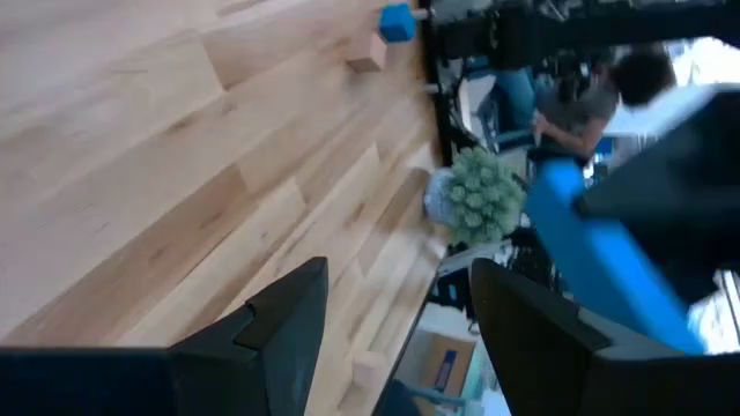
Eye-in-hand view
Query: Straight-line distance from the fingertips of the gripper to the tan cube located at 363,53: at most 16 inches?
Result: Yes.
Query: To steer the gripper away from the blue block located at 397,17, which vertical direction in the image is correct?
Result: down
